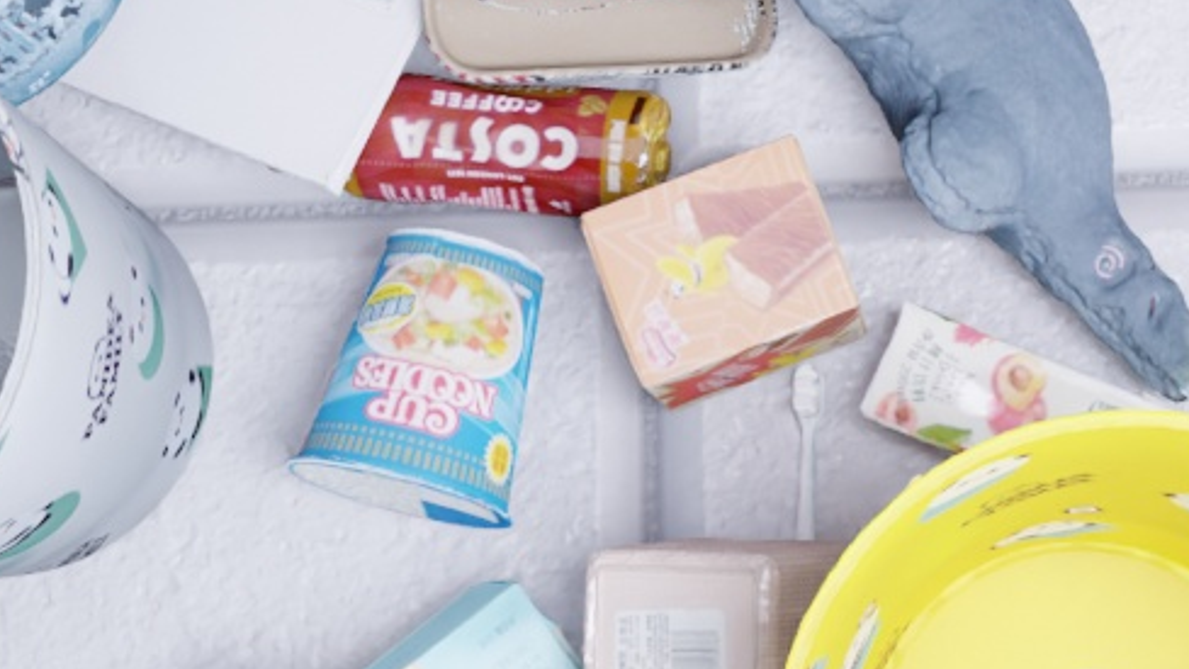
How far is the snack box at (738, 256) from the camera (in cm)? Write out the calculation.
Edges: (610, 315), (834, 234)
Physical span ≈ 10.0 cm
Span in pixels = sqrt((834 - 610)^2 + (315 - 234)^2) = 238 px
Focal length ≈ 2230 px
Distance = focal length * physical span / span in pixels = 2230 * 10.0 / 238 = 93.7 cm
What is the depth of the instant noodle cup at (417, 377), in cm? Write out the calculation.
Edges: (468, 235), (397, 512)
Physical span ≈ 12.1 cm
Span in pixels = sqrt((468 - 397)^2 + (512 - 235)^2) = 286 px
Distance = focal length * physical span / span in pixels = 2230 * 12.1 / 286 = 94.3 cm
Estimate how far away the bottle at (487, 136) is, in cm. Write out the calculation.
Edges: (367, 136), (670, 159)
Physical span ≈ 13.2 cm
Span in pixels = sqrt((670 - 367)^2 + (159 - 136)^2) = 304 px
Distance = focal length * physical span / span in pixels = 2230 * 13.2 / 304 = 96.8 cm
